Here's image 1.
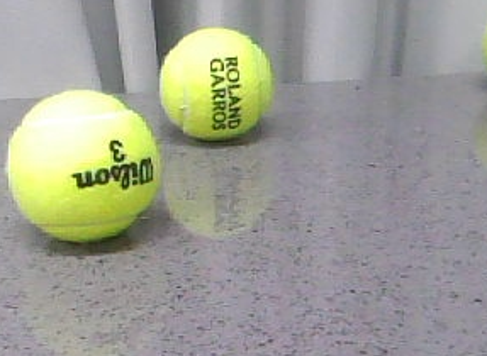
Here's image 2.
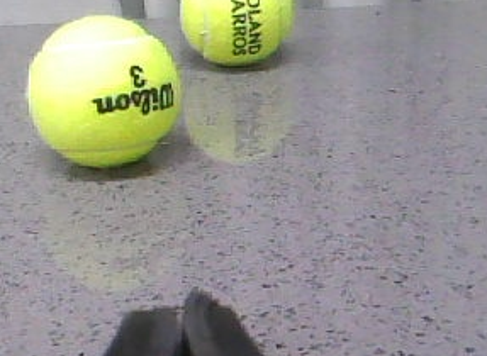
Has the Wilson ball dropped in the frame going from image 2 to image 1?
Yes
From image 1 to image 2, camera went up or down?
Down
